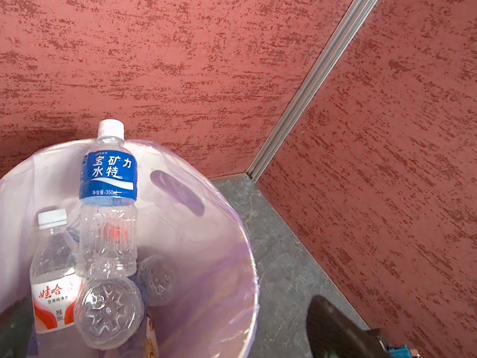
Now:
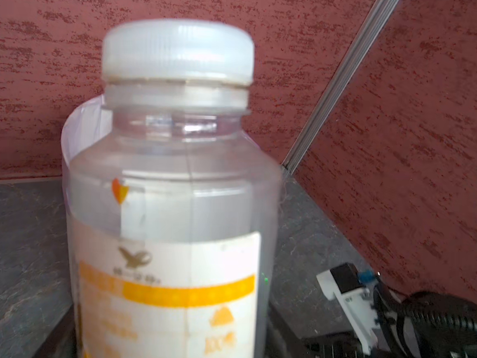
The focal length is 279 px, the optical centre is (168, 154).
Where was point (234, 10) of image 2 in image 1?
[202, 22]
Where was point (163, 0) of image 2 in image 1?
[116, 9]
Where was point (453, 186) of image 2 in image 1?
[414, 210]
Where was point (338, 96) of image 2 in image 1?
[304, 107]
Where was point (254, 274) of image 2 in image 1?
moved
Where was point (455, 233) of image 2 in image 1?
[414, 255]
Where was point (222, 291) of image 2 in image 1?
moved
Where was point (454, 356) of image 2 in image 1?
out of view
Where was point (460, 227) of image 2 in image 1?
[418, 250]
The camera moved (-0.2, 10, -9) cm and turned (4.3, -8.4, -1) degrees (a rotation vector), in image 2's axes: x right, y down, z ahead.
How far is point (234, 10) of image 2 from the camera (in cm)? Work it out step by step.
In image 1: (202, 22)
Lens distortion: small, but non-square pixels can throw off triangulation
Depth by eye: about 57.9 cm
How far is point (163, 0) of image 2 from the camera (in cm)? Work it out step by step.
In image 1: (116, 9)
Lens distortion: small, but non-square pixels can throw off triangulation
Depth by eye: about 51.9 cm
